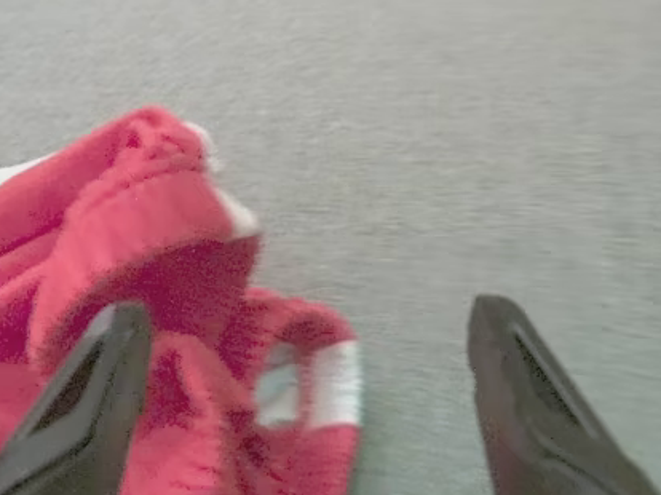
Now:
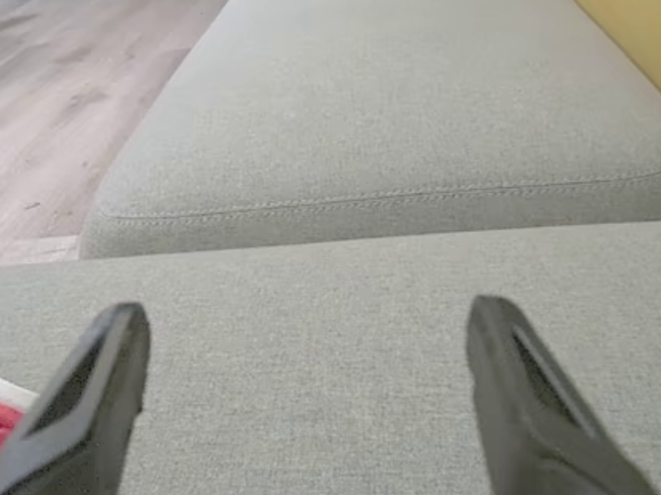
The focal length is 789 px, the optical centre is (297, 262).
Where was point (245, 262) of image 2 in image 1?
out of view
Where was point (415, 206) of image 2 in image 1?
out of view
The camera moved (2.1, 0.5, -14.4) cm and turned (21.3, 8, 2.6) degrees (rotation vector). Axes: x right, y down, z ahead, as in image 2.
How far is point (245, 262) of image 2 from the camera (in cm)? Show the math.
Same point in image 1: out of view, so can't triangulate
Depth ≈ 50.0 cm
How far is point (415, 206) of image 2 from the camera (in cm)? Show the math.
Same point in image 1: out of view, so can't triangulate
Depth ≈ 64.6 cm
